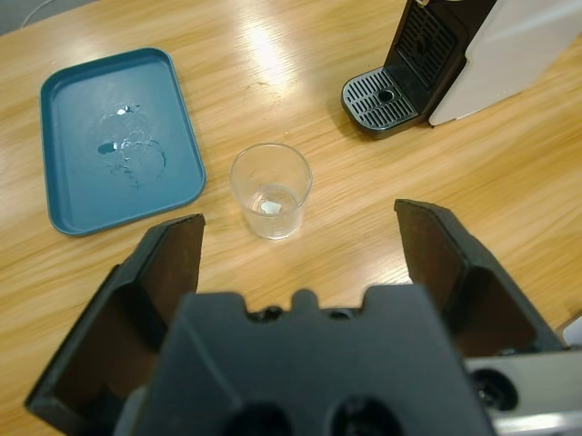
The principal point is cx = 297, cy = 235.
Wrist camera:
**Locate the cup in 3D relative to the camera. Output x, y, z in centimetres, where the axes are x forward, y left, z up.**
(31.9, 3.3, 6.9)

